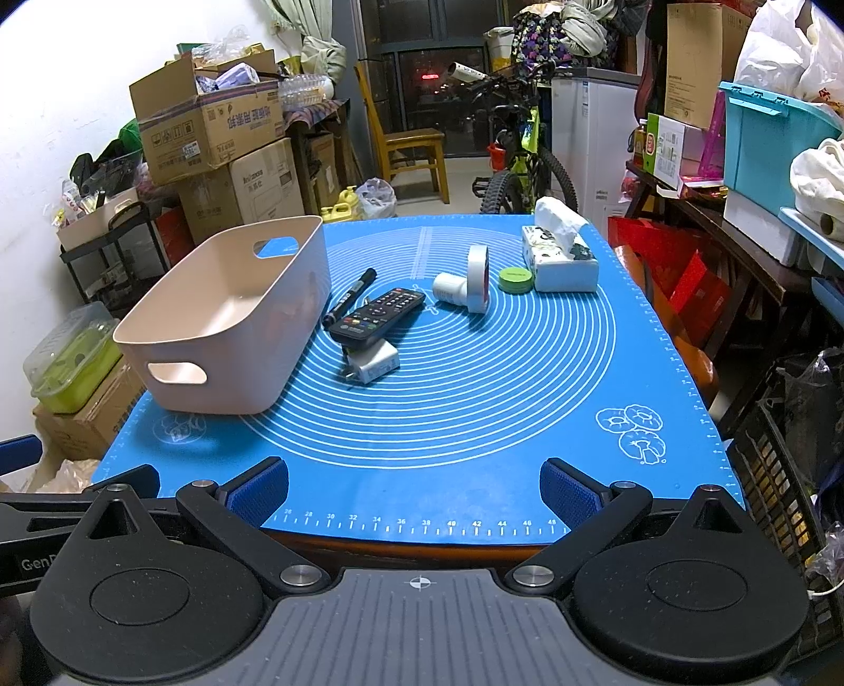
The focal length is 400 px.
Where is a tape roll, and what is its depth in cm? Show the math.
Location: (479, 253)
Opposite edges: (477, 245), (477, 313)
Apparent size = 313 - 245 = 68 px
True size ≈ 8.1 cm
Distance = focal length · true size / apparent size = 400 · 8.1 / 68 = 47.6 cm
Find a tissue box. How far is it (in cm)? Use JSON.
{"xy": [558, 272], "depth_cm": 49.3}
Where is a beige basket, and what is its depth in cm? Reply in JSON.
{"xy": [218, 336], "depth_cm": 30.6}
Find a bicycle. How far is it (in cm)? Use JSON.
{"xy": [514, 189], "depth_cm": 94.8}
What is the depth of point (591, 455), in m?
0.316
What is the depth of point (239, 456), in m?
0.354
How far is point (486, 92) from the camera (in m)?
1.184
